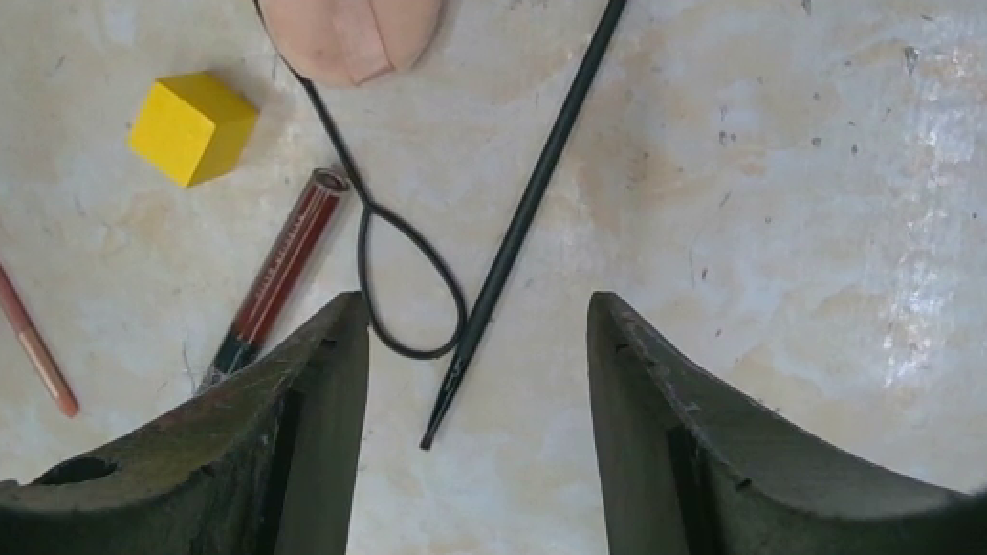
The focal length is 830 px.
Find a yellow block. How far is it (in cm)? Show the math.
Position in the image: (192, 129)
Edges: (144, 104), (241, 153)
Apparent size = sqrt((241 - 144)^2 + (153 - 104)^2) = 109 px
True size: about 3.3 cm
Depth = focal length * true size / apparent size = 830 * 3.3 / 109 = 25.1 cm
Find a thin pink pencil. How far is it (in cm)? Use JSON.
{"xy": [6, 295], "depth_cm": 31.8}
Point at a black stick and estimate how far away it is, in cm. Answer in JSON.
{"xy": [530, 203], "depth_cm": 25.2}
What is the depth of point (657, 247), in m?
0.247
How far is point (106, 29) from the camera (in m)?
0.281
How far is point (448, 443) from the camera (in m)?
0.282
